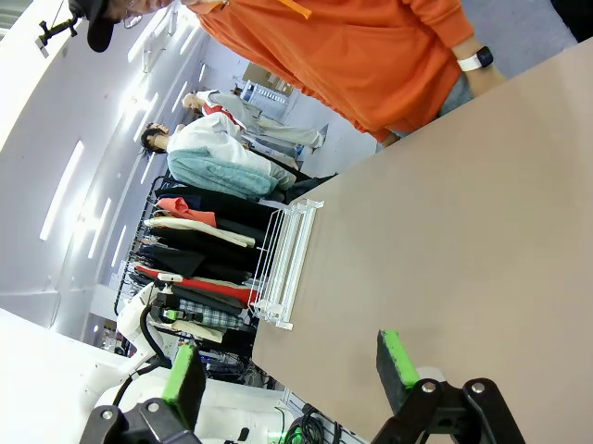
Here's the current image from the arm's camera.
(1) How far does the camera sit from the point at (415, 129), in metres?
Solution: 0.680
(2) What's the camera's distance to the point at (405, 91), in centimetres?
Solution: 58.6
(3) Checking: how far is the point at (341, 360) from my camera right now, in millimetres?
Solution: 670
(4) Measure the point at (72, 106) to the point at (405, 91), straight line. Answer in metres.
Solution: 3.167
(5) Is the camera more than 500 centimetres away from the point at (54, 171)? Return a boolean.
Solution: False
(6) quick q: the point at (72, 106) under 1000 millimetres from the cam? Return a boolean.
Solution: False
